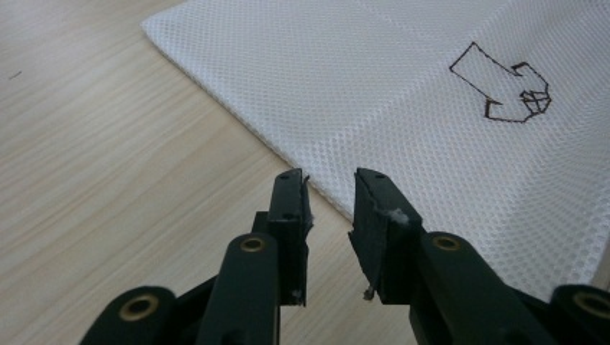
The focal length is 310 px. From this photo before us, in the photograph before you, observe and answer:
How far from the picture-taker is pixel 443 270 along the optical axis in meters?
0.060

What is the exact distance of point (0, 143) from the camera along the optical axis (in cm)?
18.7

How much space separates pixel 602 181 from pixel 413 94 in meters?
0.107

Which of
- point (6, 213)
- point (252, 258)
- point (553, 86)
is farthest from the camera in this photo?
point (553, 86)

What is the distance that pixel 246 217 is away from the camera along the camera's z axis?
161 mm

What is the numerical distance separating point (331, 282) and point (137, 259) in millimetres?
95

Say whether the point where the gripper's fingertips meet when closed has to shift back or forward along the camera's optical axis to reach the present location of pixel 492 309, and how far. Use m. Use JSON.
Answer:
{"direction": "back", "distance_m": 0.063}

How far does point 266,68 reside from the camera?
0.210m

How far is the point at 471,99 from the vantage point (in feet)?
0.631

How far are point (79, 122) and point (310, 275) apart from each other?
0.170m

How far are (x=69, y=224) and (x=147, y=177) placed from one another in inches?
1.73

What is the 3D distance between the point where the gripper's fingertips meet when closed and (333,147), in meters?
0.070

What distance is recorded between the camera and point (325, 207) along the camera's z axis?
0.540ft

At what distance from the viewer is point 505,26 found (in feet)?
0.728

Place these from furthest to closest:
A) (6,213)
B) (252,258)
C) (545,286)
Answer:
1. (6,213)
2. (545,286)
3. (252,258)

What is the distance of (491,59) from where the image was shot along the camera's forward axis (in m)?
0.208

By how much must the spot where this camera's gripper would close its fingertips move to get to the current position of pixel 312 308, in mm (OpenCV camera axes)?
(-6, 54, 26)

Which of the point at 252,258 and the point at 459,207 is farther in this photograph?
the point at 459,207

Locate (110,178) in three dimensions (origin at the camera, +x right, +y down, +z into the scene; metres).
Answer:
(-0.109, 0.004, 0.174)

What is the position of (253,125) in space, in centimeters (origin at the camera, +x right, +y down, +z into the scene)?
(-3.1, -2.8, 18.8)

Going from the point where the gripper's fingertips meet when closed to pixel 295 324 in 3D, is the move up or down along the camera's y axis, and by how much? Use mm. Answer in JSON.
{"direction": "down", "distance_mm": 59}

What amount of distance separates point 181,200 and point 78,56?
14.9 centimetres

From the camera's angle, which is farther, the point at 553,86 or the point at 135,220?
the point at 553,86

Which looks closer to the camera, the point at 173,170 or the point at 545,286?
the point at 545,286

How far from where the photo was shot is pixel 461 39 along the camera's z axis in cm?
21.7

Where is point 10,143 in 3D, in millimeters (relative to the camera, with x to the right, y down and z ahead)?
(-177, -18, 186)

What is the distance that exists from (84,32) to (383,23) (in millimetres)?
225
